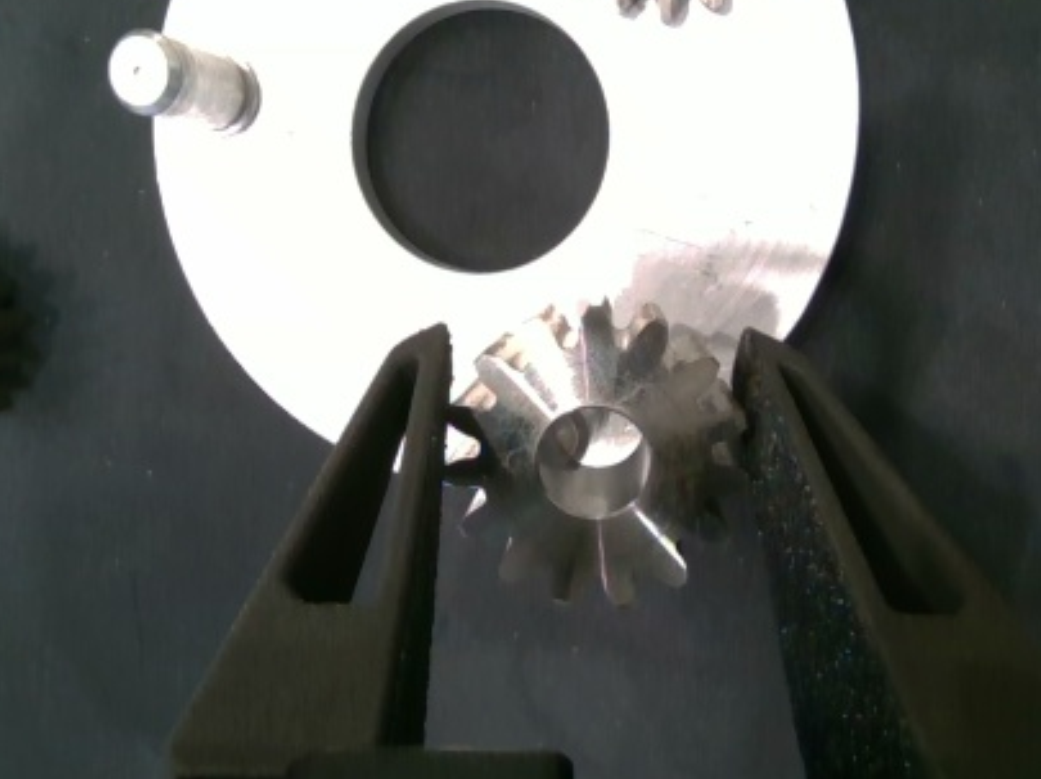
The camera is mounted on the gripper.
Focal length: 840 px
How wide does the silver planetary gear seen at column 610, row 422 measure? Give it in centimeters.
Approx. 3.7 centimeters.
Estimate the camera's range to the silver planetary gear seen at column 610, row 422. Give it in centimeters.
Approx. 11.4 centimeters.
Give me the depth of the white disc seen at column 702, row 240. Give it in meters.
Approx. 0.153 meters.
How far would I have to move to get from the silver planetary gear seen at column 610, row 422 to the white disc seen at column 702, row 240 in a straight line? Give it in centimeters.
Approx. 5.5 centimeters.
